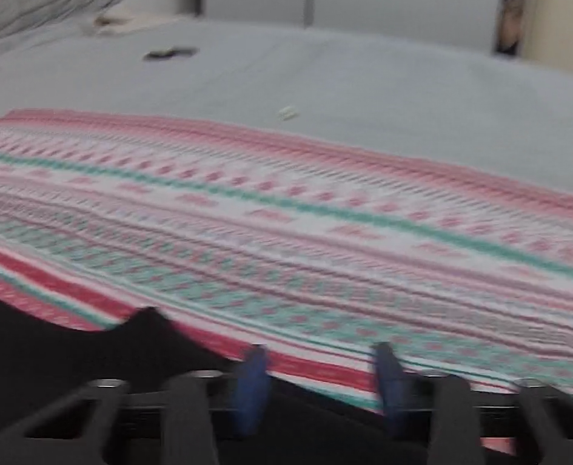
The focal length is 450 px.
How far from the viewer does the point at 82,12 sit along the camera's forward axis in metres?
1.358

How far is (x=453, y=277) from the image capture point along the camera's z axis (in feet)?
0.988

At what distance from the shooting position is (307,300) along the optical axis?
28.4cm

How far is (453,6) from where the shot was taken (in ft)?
5.525

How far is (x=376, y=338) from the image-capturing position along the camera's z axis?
10.10 inches

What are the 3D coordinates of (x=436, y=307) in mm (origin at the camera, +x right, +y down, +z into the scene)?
(96, 49, 277)

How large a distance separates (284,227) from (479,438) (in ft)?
0.935

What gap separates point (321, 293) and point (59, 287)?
18.3 centimetres

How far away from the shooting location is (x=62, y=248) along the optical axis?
324 mm

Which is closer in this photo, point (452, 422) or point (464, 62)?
point (452, 422)

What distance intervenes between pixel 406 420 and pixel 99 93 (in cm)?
71.9

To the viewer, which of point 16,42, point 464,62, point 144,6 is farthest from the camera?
point 144,6

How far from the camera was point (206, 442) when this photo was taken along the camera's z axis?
2.66 inches

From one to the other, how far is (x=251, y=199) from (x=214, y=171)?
63mm

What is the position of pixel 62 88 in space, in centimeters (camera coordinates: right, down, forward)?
(-40.3, -25.5, 70.9)

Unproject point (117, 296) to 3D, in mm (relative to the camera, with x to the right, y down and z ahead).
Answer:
(-112, 42, 282)

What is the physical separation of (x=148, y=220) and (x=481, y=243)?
0.874 feet

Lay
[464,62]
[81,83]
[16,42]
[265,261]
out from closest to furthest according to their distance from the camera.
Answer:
[265,261], [81,83], [464,62], [16,42]

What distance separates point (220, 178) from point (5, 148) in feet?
1.043

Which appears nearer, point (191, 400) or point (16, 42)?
point (191, 400)

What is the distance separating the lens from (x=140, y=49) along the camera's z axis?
3.154ft

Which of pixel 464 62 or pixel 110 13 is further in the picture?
pixel 110 13

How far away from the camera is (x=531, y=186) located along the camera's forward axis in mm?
420
